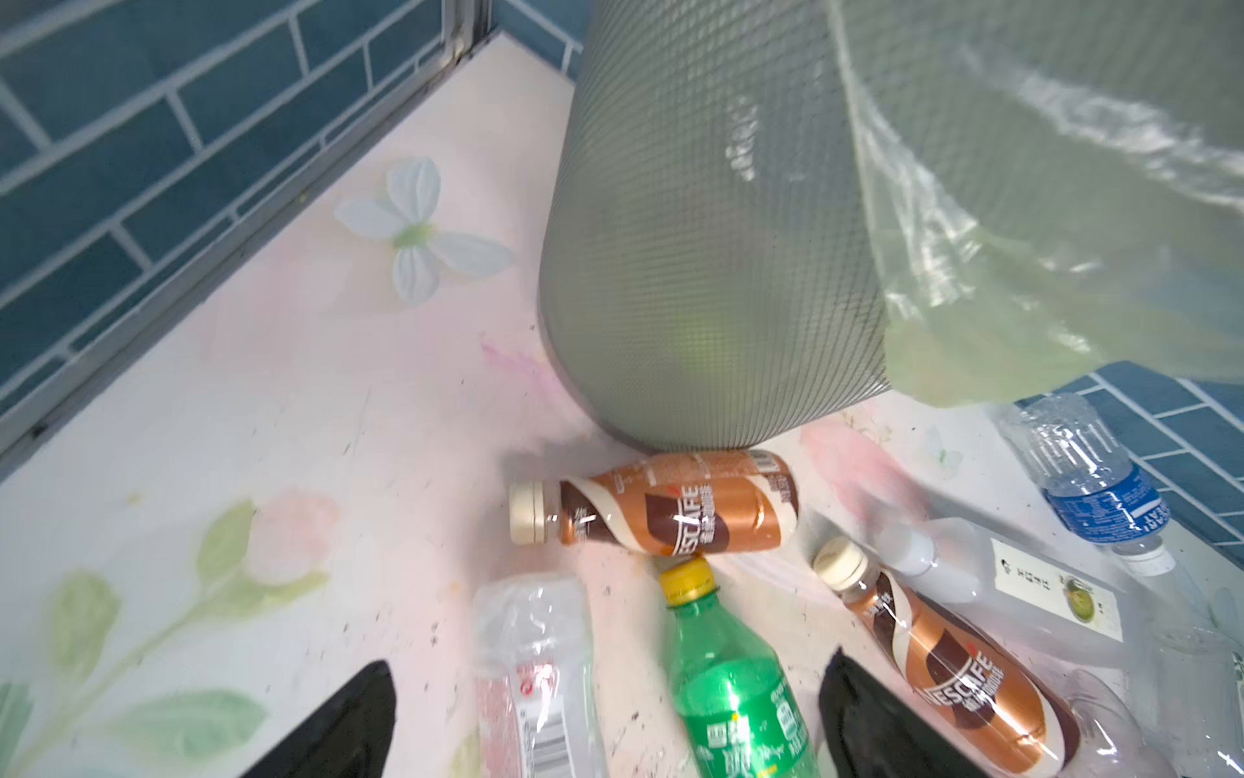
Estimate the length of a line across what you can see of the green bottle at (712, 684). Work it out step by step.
Actual span ~ 5.7 cm
Opposite edges: (673, 699), (777, 660)
Span in the image = sqrt((777 - 673)**2 + (699 - 660)**2) = 111 px
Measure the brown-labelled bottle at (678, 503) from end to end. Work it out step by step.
Actual span ~ 16.4 cm
Opposite edges: (510, 515), (797, 496)
Span in the image = sqrt((797 - 510)**2 + (515 - 496)**2) = 288 px
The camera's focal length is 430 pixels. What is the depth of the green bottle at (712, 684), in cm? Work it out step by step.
Depth = focal length * actual span / span in the image = 430 * 5.7 / 111 = 22.1 cm
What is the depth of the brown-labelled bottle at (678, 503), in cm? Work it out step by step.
Depth = focal length * actual span / span in the image = 430 * 16.4 / 288 = 24.5 cm
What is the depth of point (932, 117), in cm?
8.5
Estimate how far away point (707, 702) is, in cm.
21.0
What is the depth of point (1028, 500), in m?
0.425
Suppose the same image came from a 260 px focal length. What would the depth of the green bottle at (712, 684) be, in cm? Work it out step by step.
Depth = focal length * actual span / span in the image = 260 * 5.7 / 111 = 13.4 cm
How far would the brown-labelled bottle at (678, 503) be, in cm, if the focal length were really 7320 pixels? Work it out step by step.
Depth = focal length * actual span / span in the image = 7320 * 16.4 / 288 = 416.8 cm
